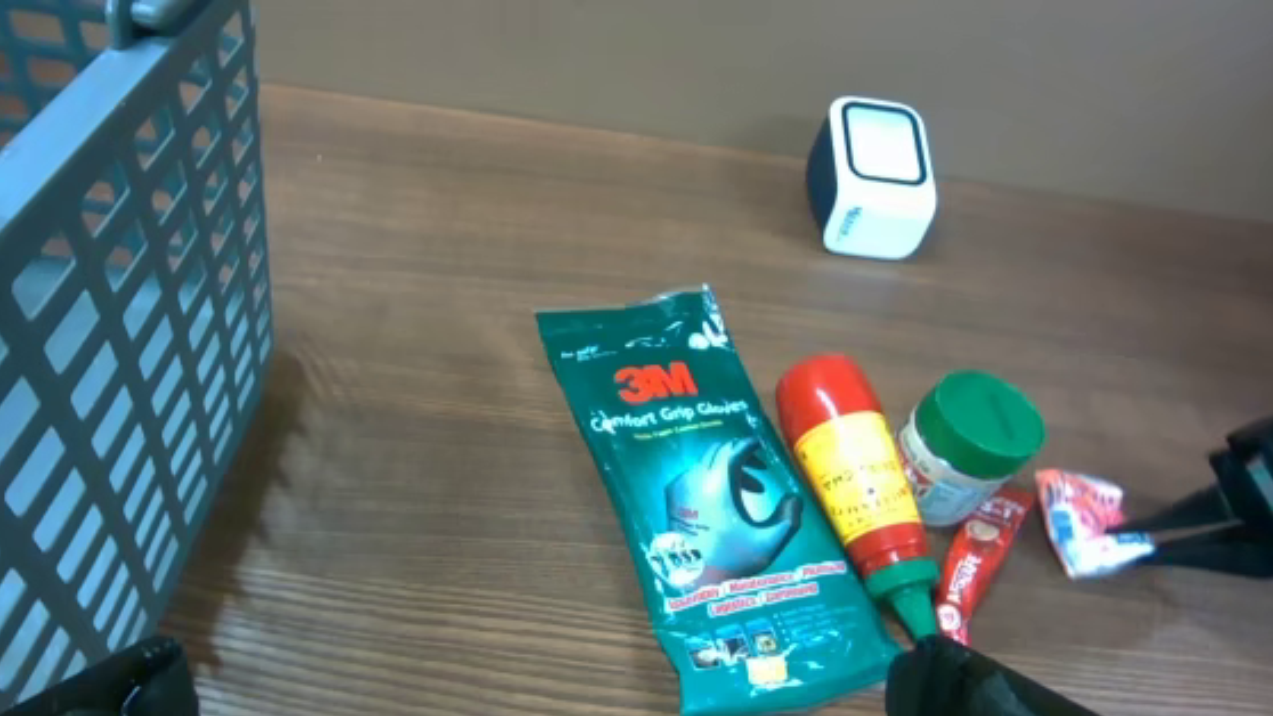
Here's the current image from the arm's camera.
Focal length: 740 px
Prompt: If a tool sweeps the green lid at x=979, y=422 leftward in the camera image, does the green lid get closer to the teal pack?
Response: Yes.

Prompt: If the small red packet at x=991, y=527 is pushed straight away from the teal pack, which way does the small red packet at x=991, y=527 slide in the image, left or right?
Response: Right.

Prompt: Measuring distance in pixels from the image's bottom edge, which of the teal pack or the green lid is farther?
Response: The green lid.

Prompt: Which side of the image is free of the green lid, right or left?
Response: Left.

